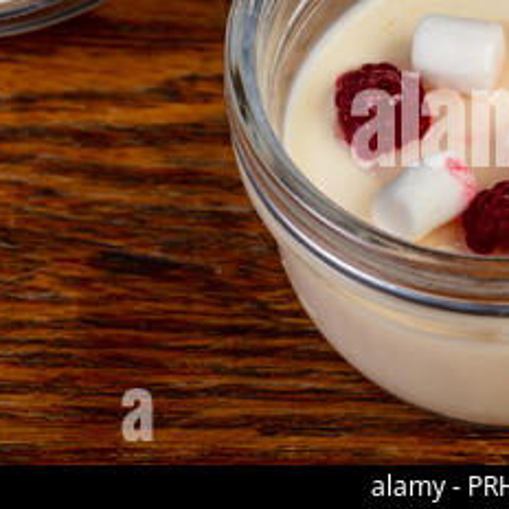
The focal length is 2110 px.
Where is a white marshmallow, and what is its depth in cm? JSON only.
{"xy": [424, 196], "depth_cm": 30.6}
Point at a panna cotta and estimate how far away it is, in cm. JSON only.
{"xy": [503, 71], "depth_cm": 33.1}
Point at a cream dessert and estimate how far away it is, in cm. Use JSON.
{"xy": [455, 187], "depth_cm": 30.9}
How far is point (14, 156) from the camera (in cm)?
36.4
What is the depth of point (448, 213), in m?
0.309
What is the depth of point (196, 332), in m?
0.341
